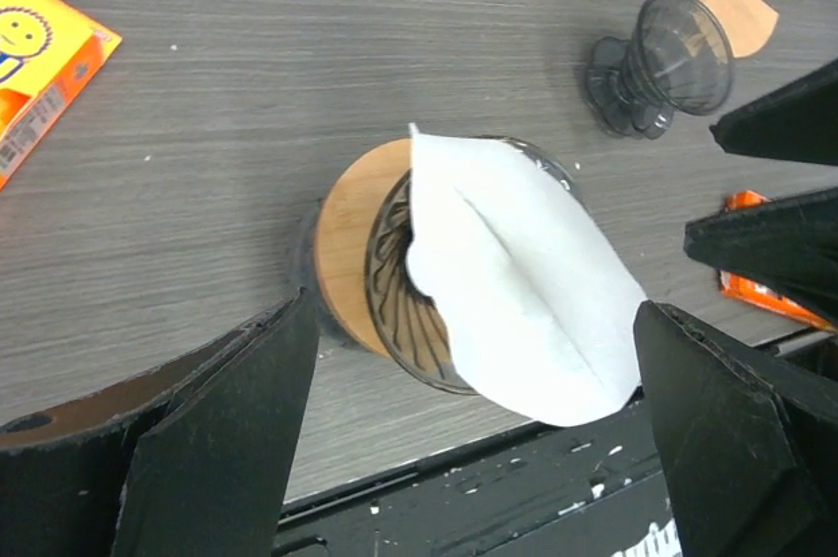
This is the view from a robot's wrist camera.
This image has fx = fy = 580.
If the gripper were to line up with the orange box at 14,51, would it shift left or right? Left.
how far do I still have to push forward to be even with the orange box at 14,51 Roughly 17.1 centimeters.
